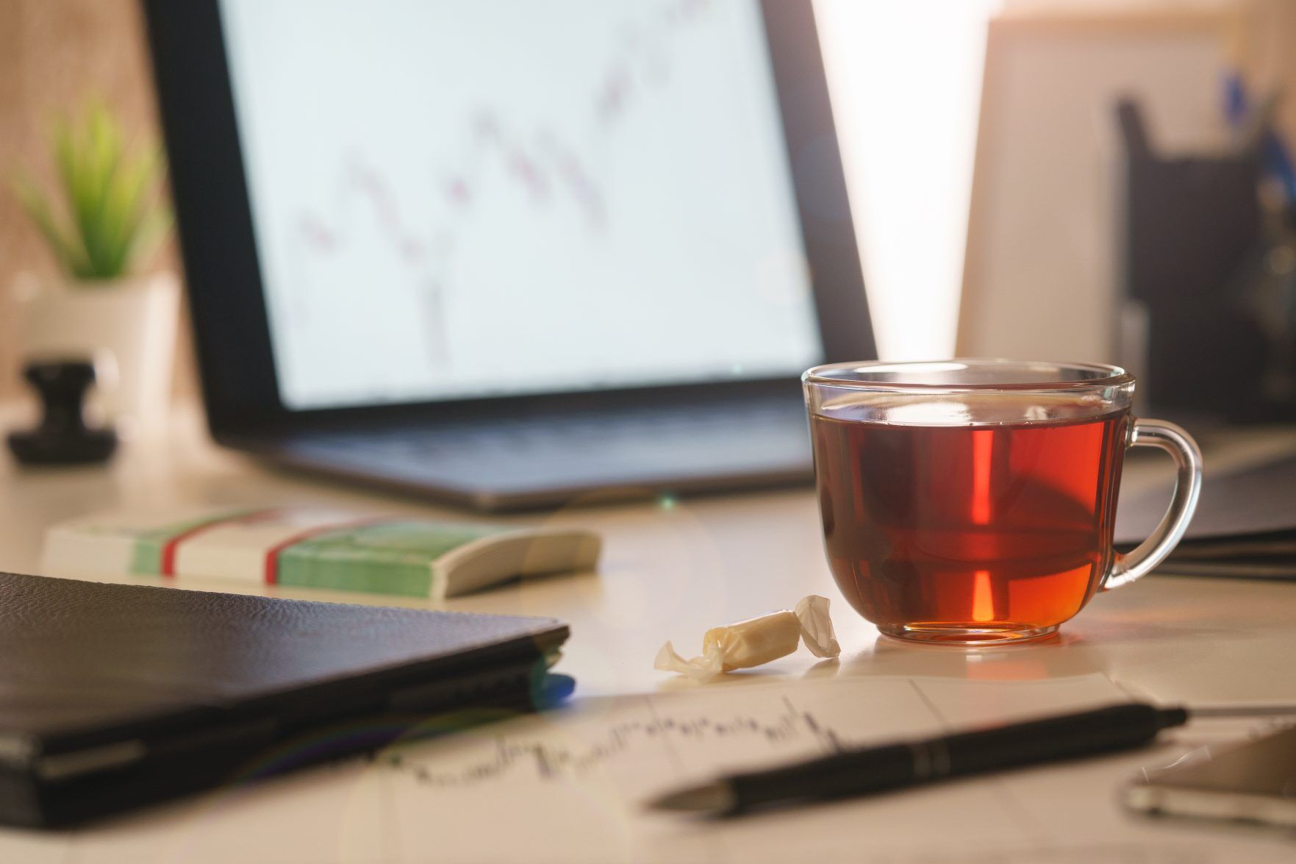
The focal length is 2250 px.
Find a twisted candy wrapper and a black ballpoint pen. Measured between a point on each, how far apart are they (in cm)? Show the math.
Twisted candy wrapper: at (757, 640), depth ≈ 61.8 cm
Black ballpoint pen: at (928, 761), depth ≈ 53.2 cm
Offset in the image plane ≈ 4.4 cm
Depth offset = 61.8 − 53.2 = 8.6 cm
Straight-line distance = √(offset in the image plane² + depth offset²) = √(4.4² + 8.6²) = 9.7 cm
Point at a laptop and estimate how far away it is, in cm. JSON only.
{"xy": [504, 193], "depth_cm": 100.7}
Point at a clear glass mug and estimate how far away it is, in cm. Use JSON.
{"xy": [981, 490], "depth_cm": 62.6}
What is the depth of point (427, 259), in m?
0.989
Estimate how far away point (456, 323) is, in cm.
98.5
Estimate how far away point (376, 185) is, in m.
0.989
